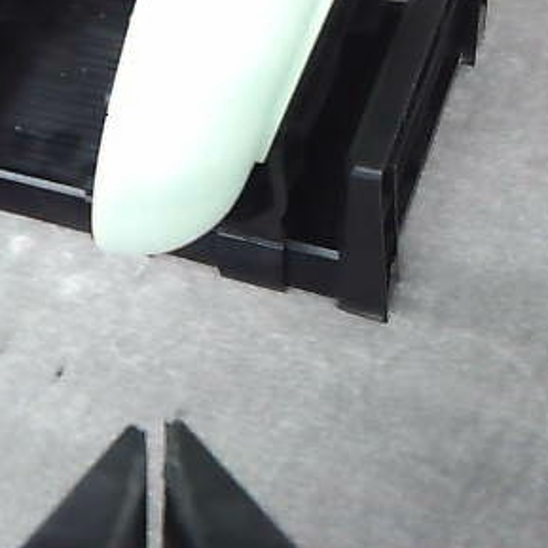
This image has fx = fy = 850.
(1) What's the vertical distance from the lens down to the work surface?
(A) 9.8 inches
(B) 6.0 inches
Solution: A
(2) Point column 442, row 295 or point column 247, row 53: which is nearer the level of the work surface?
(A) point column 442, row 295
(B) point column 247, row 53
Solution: A
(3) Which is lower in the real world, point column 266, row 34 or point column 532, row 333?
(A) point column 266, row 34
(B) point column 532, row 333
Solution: B
